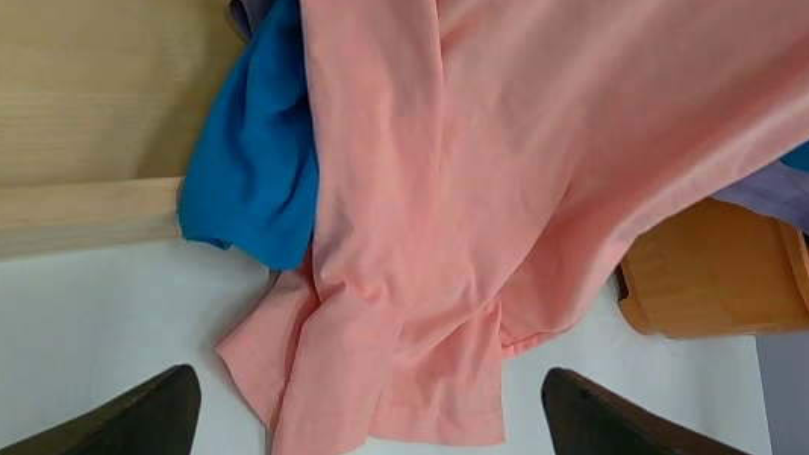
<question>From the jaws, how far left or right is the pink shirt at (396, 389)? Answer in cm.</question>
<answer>Right by 1.0 centimetres</answer>
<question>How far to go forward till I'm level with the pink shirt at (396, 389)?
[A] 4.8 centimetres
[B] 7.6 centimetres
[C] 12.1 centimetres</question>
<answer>[C] 12.1 centimetres</answer>
